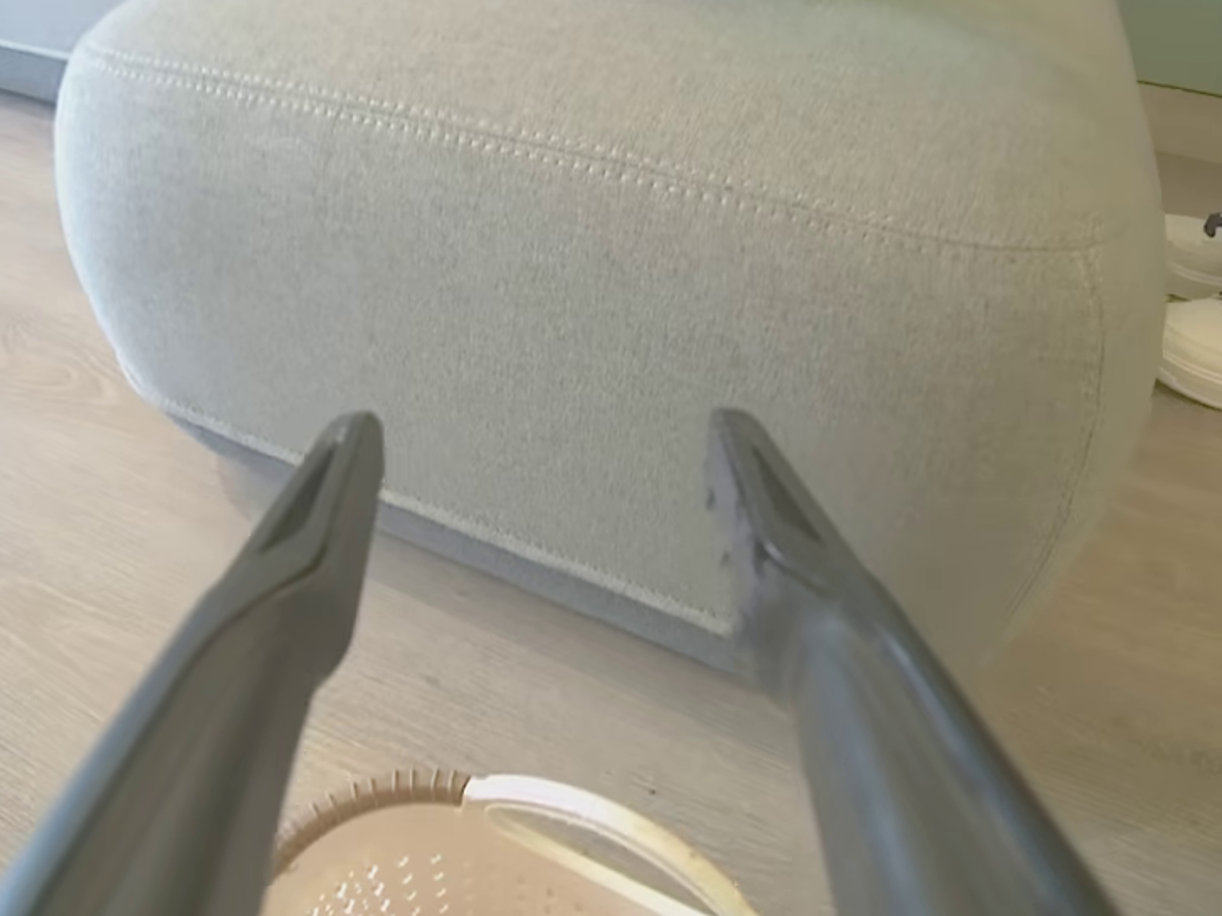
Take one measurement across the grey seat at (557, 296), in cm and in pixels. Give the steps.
Actual size ≈ 55.3 cm
Endpoints: (116, 357), (1162, 213)
Size in pixels = √((1162 - 116)² + (357 - 213)²) = 1056 px
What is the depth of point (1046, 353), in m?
0.293
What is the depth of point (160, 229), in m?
0.427
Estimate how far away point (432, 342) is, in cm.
38.5
